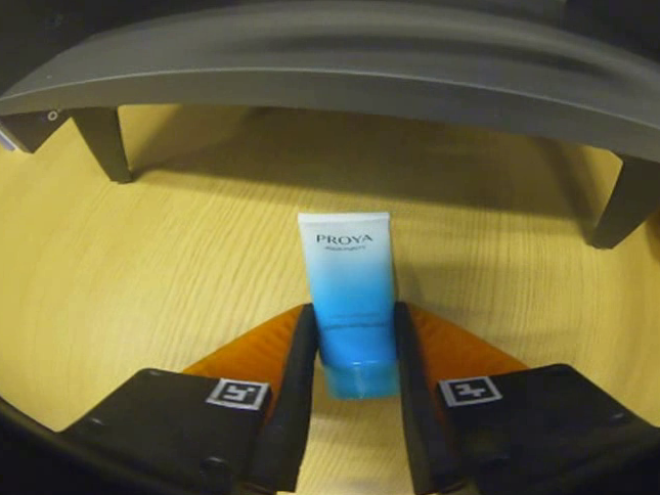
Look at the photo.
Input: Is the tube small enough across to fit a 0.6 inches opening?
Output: no
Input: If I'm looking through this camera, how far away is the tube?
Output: Its depth is about 5.0 inches.
